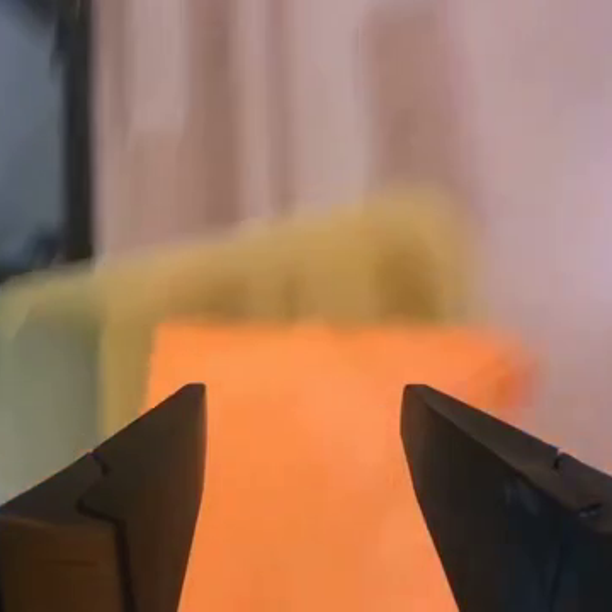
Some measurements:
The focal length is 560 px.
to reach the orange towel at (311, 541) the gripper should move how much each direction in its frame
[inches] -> right: 0.4 in, then down: 3.7 in, then forward: 2.5 in
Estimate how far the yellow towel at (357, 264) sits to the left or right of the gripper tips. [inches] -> right: 1.3 in
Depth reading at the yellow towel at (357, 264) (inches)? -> 9.1 in
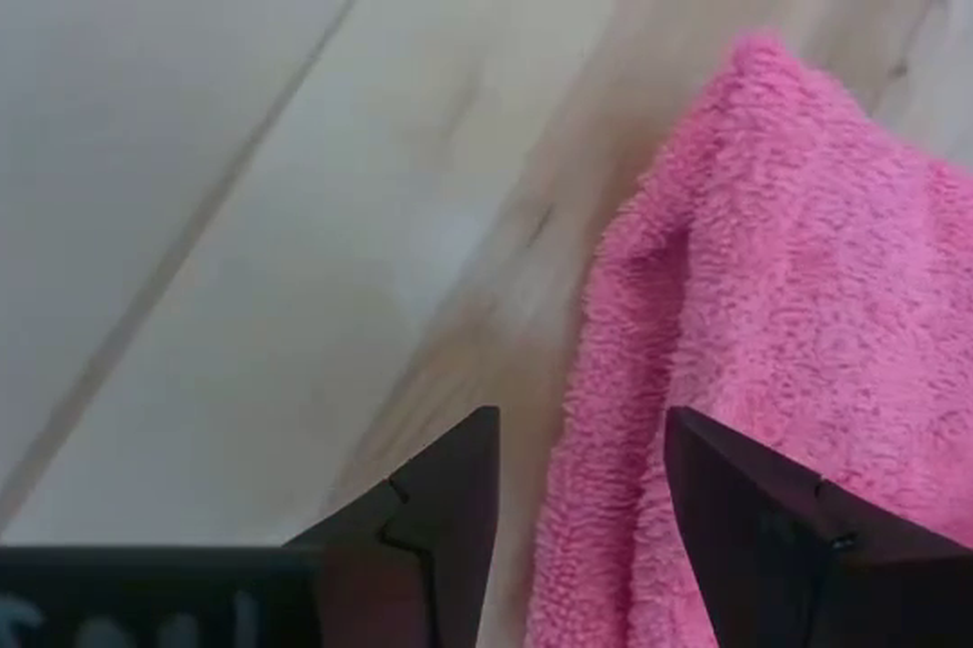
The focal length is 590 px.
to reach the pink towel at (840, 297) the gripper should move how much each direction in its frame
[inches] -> right: 2.3 in, then up: 0.7 in, then forward: 1.1 in
